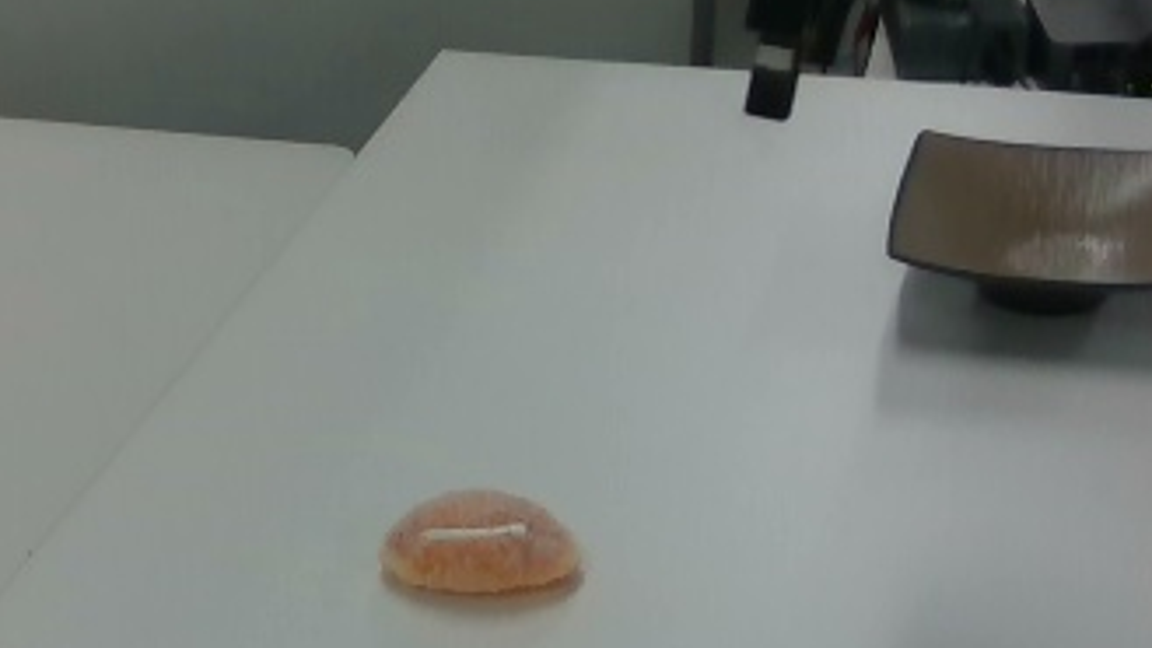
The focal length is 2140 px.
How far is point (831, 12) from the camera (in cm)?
106.6
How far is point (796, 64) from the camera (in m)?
0.993
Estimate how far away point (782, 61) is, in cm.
98.8
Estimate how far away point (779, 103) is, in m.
0.998
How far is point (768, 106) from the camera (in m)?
1.002
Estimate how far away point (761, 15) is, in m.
0.967
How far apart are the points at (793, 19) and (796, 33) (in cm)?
0.6
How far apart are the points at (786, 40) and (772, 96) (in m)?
0.032
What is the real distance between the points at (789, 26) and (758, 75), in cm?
3.8
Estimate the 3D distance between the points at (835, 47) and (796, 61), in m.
0.094
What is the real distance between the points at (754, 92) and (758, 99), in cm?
0.4
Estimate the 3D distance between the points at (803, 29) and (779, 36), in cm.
1.1
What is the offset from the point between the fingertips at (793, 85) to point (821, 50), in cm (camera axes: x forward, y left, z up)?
2.9, -2.0, 2.5
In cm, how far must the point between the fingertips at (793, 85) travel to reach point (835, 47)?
4.5
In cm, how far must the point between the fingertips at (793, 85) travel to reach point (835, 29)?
4.7
